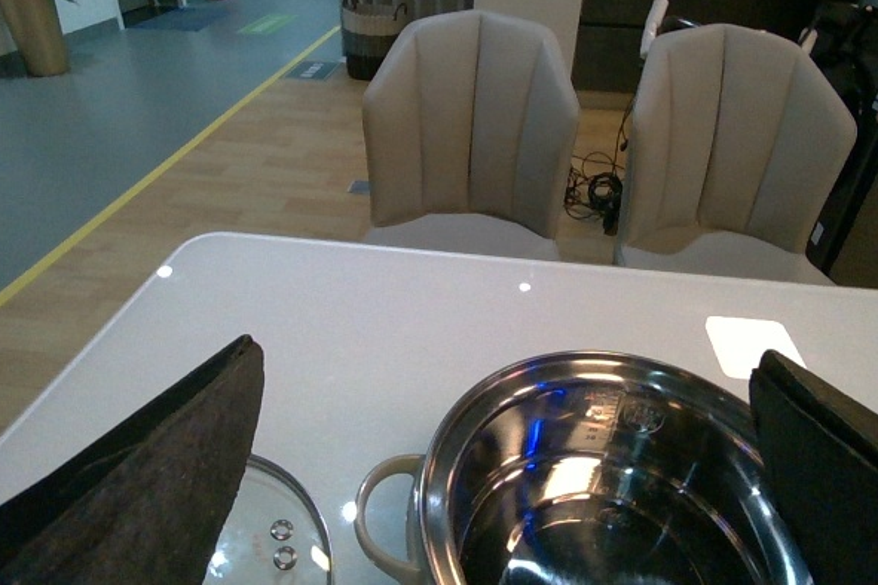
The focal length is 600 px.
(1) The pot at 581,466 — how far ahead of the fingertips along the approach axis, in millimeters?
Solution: 199
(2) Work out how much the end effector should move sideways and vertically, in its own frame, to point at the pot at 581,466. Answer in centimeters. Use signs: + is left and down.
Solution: [-8.3, 27.5]
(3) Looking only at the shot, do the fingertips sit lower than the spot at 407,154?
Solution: yes
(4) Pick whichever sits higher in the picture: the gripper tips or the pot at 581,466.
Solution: the gripper tips
